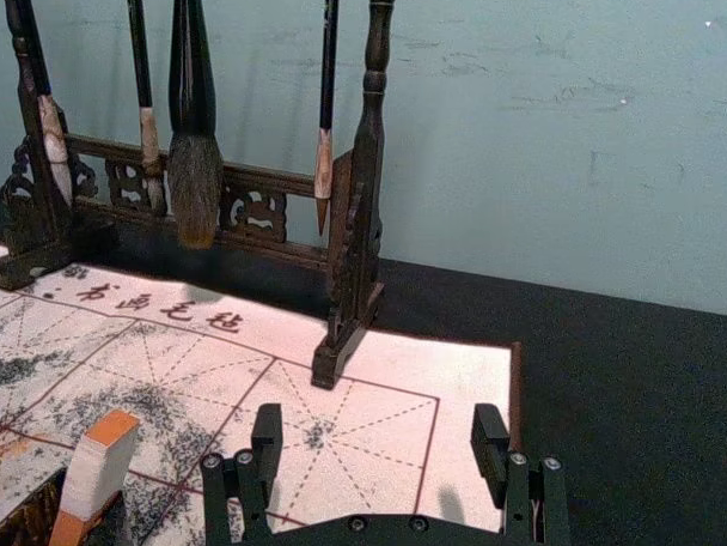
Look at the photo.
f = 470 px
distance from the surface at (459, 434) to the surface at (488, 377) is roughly 0.050 metres
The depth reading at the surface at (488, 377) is 0.285 metres.
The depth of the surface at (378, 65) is 0.234 metres.
